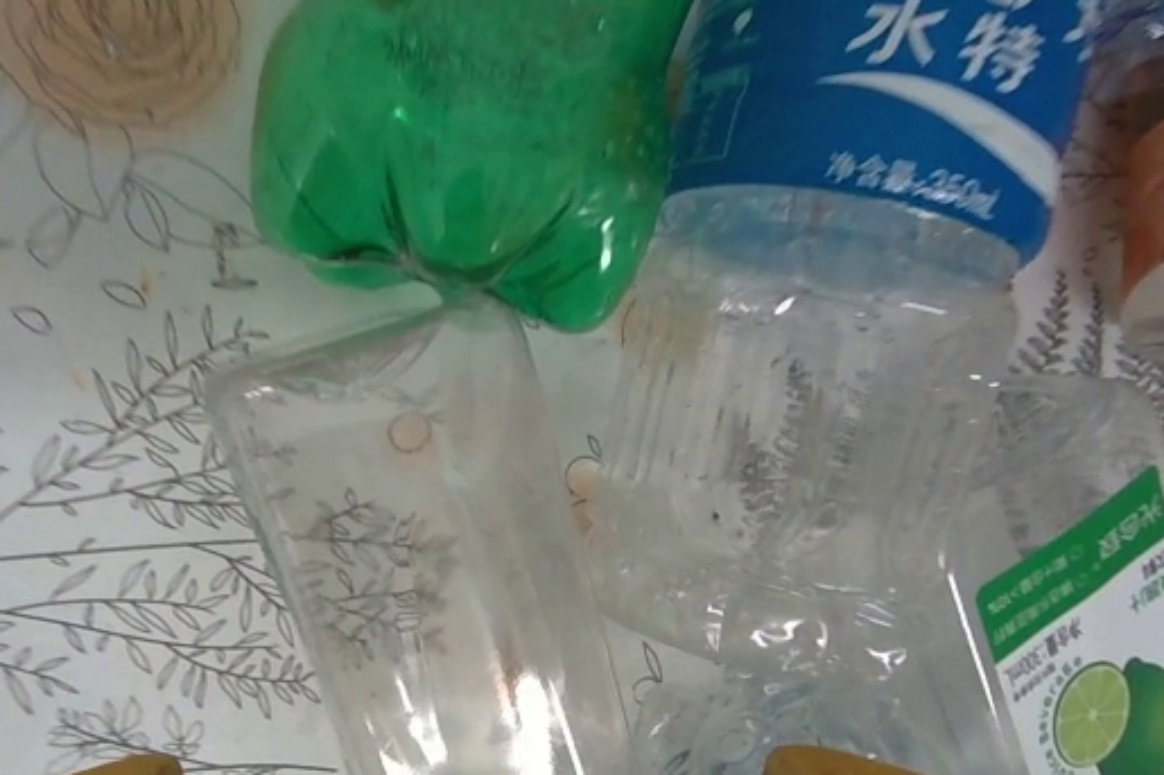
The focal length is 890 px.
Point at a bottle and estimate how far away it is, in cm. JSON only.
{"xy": [462, 107], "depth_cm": 12.0}
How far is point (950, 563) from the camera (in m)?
0.169
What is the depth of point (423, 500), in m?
0.176
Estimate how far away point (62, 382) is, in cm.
15.4
